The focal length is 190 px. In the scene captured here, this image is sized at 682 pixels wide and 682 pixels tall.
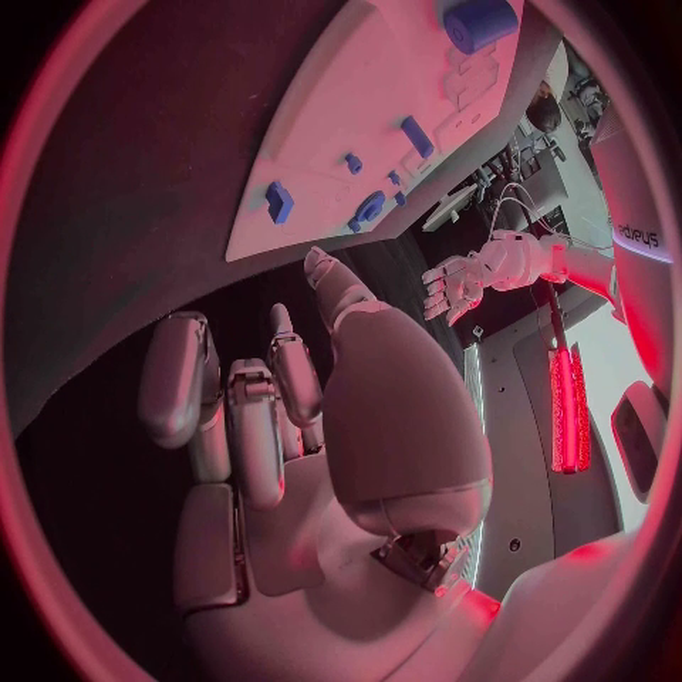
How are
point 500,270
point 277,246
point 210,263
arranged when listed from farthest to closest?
point 500,270 > point 277,246 > point 210,263

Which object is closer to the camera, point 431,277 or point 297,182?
point 297,182

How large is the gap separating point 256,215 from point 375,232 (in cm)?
44.5

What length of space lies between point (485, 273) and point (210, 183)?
459 mm

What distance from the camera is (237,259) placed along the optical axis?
0.209 m

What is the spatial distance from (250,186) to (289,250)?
0.522 feet

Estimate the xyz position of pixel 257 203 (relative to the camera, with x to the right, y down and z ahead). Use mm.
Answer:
(-72, -101, 152)

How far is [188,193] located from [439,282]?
43.6cm

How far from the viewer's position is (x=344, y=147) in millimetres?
136

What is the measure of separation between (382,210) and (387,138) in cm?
25.3

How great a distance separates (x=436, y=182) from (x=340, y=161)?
44.9 centimetres

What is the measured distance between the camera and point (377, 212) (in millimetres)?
313

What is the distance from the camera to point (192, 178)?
0.295 feet

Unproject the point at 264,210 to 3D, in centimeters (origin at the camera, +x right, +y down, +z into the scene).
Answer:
(-7.0, -10.3, 16.7)

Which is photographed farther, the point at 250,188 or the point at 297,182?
the point at 297,182

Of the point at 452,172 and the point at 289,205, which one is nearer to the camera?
the point at 289,205

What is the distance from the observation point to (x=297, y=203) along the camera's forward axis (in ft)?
0.629

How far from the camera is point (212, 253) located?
0.167 m

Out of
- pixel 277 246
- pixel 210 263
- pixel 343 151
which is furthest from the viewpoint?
pixel 277 246

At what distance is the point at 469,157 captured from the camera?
1.168 feet

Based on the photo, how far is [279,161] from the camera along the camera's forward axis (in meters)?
0.111

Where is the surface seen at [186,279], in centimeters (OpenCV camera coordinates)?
(-15.8, -5.2, 16.3)

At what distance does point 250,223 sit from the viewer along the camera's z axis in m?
0.169
